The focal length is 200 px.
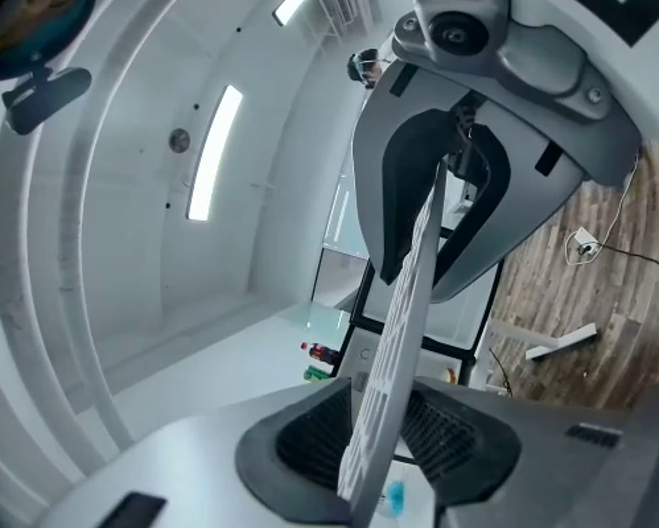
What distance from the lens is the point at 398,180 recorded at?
3.48 inches

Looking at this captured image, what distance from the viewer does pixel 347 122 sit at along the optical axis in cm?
269.1

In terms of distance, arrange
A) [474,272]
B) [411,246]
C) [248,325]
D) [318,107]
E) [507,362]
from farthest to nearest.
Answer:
[318,107], [248,325], [507,362], [411,246], [474,272]

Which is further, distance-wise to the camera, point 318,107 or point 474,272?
point 318,107

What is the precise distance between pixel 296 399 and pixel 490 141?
126 millimetres

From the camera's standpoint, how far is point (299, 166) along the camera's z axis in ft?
9.558

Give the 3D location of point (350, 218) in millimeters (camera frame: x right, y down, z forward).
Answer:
(306, -687, 2951)

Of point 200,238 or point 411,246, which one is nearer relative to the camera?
point 411,246

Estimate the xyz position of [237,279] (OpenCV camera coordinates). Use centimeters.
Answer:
(-146.2, 22.9, 310.1)

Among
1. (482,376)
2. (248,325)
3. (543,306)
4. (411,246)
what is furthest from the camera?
(248,325)

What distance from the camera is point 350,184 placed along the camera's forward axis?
288.2cm

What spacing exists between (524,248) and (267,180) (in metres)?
3.478

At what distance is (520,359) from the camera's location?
955mm

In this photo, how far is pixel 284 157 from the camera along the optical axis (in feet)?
9.575

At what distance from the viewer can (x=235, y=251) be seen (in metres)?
2.925

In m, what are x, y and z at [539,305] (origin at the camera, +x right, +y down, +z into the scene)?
(1.542, 0.303, 0.966)

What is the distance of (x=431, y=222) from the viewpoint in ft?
0.330

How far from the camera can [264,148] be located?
2.729 m

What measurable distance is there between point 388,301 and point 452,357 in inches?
12.23

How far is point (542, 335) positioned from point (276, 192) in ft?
11.199

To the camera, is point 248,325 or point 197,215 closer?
point 197,215

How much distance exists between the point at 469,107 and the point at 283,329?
2.515 meters

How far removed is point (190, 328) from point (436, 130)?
2.759 metres
